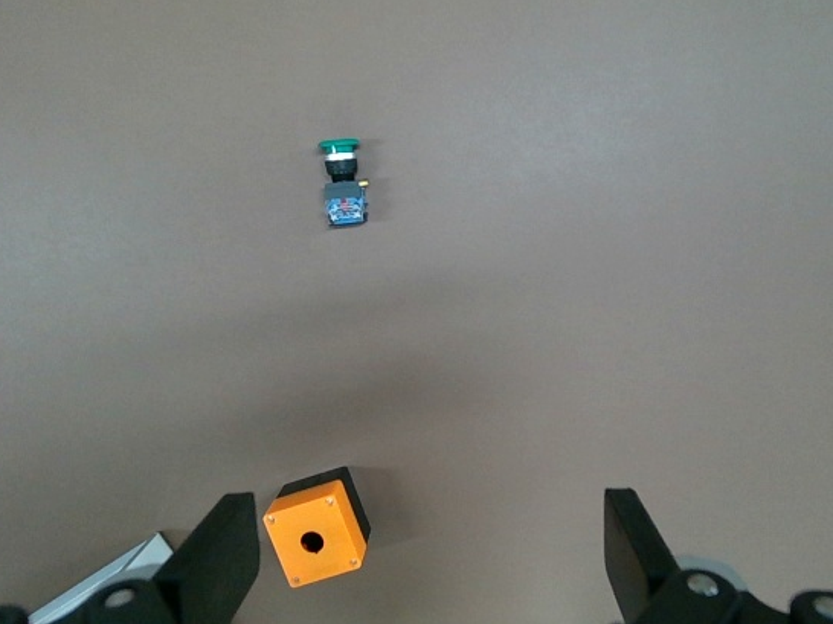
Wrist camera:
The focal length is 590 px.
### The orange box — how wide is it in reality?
90 millimetres, roughly.

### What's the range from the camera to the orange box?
Around 556 millimetres.

